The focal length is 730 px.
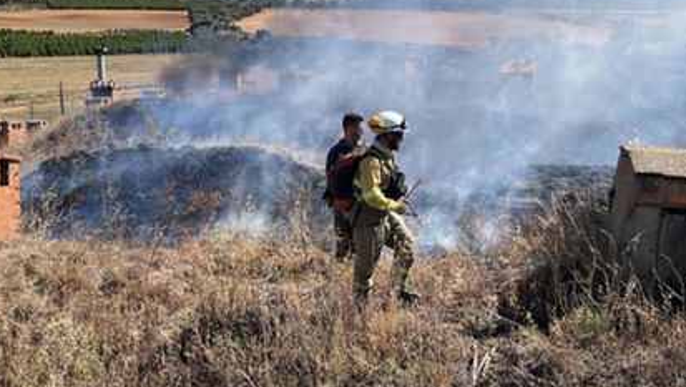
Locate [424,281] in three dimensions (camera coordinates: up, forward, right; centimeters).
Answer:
(-63, 534, 58)

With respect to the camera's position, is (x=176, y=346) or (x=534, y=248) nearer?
(x=176, y=346)

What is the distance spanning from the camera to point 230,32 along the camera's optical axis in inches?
830

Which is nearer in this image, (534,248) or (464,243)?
(534,248)

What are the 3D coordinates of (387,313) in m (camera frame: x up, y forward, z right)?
(-0.70, 4.40, 0.26)

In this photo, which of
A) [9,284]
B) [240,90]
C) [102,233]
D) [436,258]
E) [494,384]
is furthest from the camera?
[240,90]

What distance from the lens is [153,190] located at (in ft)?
32.2

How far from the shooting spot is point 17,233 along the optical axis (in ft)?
22.1

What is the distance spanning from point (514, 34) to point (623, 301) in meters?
23.9

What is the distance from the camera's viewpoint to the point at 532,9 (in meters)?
31.5

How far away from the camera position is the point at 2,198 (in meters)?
6.54

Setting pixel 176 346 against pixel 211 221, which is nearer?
pixel 176 346

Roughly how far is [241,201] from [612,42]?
23400 mm

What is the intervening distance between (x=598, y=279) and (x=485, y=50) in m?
17.9

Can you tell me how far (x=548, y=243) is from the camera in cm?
543

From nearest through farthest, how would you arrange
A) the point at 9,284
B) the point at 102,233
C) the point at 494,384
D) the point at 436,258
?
1. the point at 494,384
2. the point at 9,284
3. the point at 436,258
4. the point at 102,233

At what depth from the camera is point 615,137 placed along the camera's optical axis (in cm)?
1583

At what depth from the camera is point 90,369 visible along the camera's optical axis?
150 inches

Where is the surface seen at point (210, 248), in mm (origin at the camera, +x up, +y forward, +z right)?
(-454, 6041, -1106)

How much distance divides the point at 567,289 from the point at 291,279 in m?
1.88

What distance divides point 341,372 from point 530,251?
2.36m

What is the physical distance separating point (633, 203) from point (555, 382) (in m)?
1.56

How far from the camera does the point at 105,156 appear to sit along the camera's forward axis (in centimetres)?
1109
